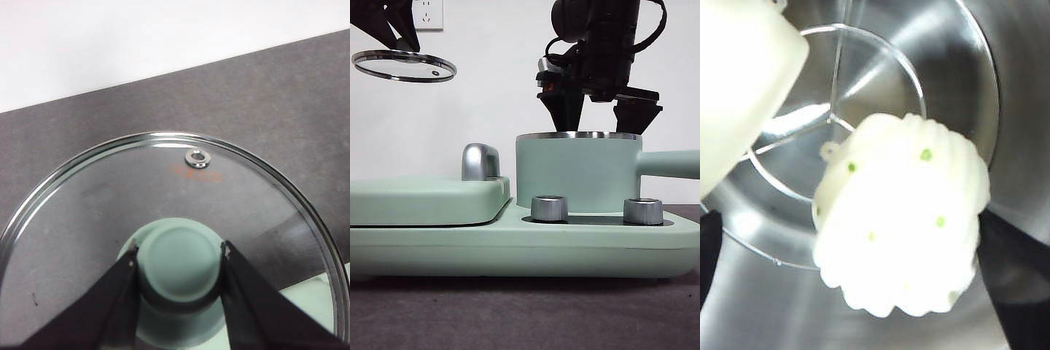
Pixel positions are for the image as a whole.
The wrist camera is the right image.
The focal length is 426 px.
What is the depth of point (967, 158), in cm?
11.3
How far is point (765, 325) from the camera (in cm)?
15.3
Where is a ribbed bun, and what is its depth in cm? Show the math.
Location: (903, 212)
Edge pixels: (880, 317), (916, 114)
Apparent span = sqrt((916 - 880)^2 + (317 - 114)^2) = 206 px
Physical span: about 5.6 cm
Depth = focal length * physical span / apparent span = 426 * 5.6 / 206 = 11.6 cm
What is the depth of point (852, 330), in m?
0.152
